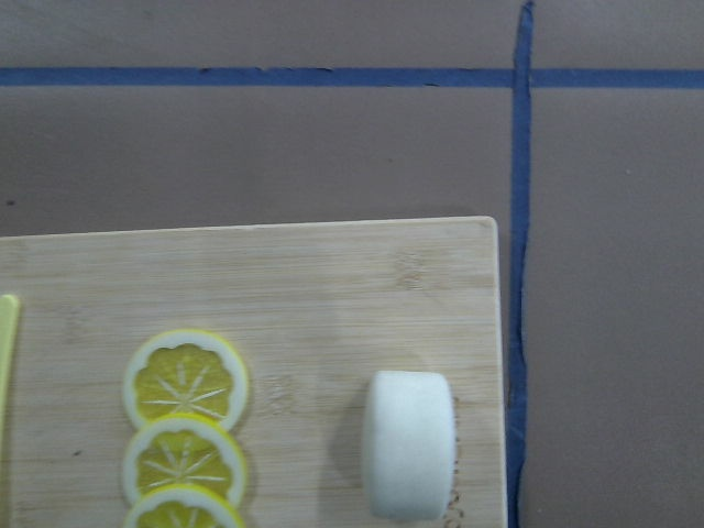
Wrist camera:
The z-distance from the camera to the point at <1, 166> is 266 mm.
The picture puts the point at <503, 84> at a depth of 263 mm.
Going straight from the point at <8, 345> to the point at <494, 355> covers 235 mm.
A string stretched from the point at <498, 488> to the point at <296, 114> would measure 210 mm.
By my estimate, the point at <296, 114> is 264 mm from the camera.
A straight line from the point at <1, 166> to the point at <503, 84> would be 264 mm long.
The point at <19, 254> appears at a camera distance of 252 mm.
